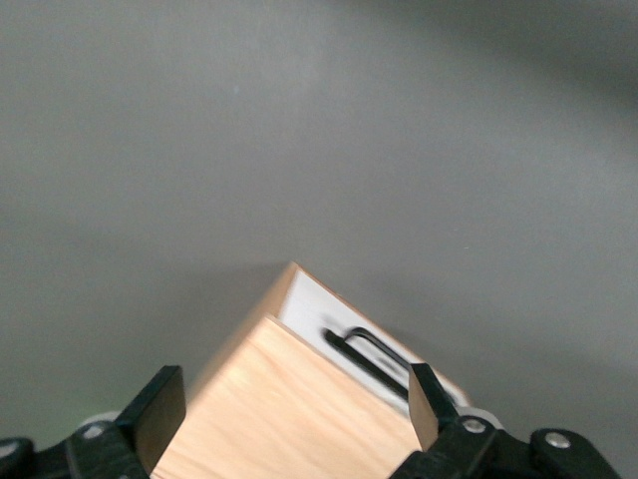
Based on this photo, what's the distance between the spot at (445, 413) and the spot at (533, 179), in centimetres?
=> 51.3
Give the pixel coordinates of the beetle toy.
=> Beetle toy not visible.
